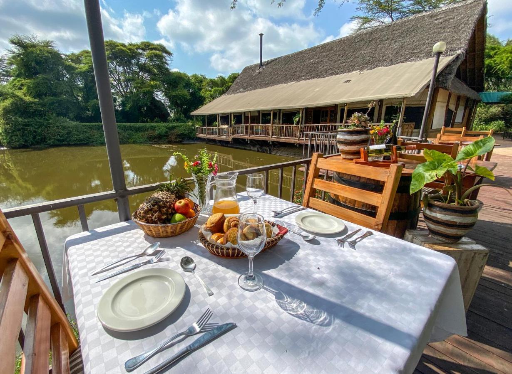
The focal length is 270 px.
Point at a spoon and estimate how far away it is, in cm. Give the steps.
Position in the image: (142, 254)
Endpoints: (90, 274), (159, 246)
Size in pixels = √((159 - 90)² + (274 - 246)²) = 74 px
True size ≈ 20.0 cm
Depth = focal length × true size / size in pixels = 270 × 20.0 / 74 = 73.0 cm
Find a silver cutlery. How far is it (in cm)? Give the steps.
Position in the image: (138, 265)
Endpoints: (95, 281), (168, 257)
Size in pixels = √((168 - 95)² + (281 - 257)²) = 77 px
True size ≈ 19.9 cm
Depth = focal length × true size / size in pixels = 270 × 19.9 / 77 = 69.8 cm
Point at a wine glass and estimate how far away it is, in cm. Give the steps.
Position in the image: (251, 247)
Endpoints: (251, 289), (252, 213)
Size in pixels = √((252 - 251)² + (289 - 213)²) = 76 px
True size ≈ 16.8 cm
Depth = focal length × true size / size in pixels = 270 × 16.8 / 76 = 59.7 cm
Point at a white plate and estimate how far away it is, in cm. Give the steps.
Position in the image: (141, 299)
Endpoints: (99, 318), (183, 280)
Size in pixels = √((183 - 99)² + (318 - 280)²) = 92 px
True size ≈ 19.0 cm
Depth = focal length × true size / size in pixels = 270 × 19.0 / 92 = 55.8 cm
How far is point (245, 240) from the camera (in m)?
0.576
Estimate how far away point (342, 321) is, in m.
0.512
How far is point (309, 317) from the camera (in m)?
0.521
